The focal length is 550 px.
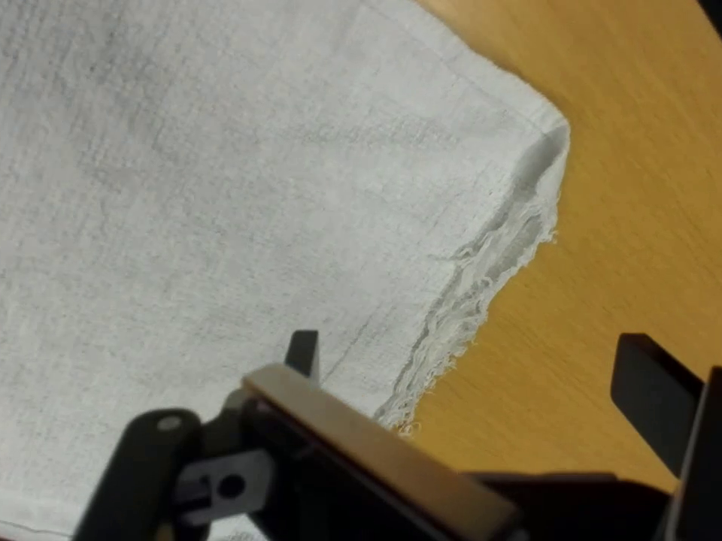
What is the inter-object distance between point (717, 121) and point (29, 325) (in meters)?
0.391

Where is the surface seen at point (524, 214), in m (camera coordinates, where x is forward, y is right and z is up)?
(0.315, 0.094, 0.032)

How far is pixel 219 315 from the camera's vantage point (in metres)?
0.293

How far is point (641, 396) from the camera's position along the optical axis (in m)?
0.146

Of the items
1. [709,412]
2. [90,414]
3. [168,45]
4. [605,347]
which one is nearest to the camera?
[709,412]

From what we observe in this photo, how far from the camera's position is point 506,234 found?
1.055ft

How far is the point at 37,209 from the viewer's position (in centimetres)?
24.6

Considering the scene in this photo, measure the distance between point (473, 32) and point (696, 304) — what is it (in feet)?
0.853

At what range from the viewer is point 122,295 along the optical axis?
0.273 m

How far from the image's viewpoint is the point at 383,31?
0.256 metres

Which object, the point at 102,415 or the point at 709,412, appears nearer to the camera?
the point at 709,412

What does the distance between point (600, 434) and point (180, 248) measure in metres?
0.353

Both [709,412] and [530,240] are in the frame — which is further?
[530,240]

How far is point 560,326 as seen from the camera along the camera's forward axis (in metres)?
0.377

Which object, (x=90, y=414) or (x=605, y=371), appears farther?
(x=605, y=371)

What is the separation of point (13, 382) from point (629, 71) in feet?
1.187

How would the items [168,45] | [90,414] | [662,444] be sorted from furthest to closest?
1. [90,414]
2. [168,45]
3. [662,444]

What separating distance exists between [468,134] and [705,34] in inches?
5.42

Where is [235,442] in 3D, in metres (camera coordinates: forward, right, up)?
(0.108, -0.025, -0.034)

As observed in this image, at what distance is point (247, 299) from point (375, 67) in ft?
0.440

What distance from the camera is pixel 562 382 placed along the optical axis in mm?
402

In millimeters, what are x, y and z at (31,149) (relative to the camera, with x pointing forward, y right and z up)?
(235, -140, 51)

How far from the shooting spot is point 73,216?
25.1cm
